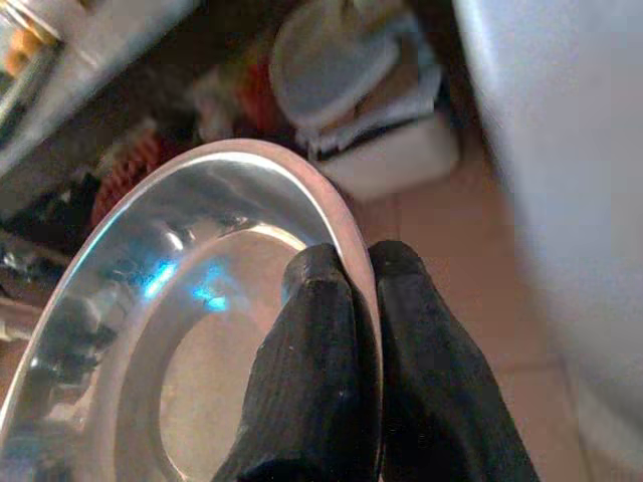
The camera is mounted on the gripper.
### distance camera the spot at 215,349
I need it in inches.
6.1 in

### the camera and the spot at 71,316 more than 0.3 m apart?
No

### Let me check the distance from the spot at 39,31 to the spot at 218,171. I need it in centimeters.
99.2 cm

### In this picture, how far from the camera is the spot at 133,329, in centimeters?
17.7 cm

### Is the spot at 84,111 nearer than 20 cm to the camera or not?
No

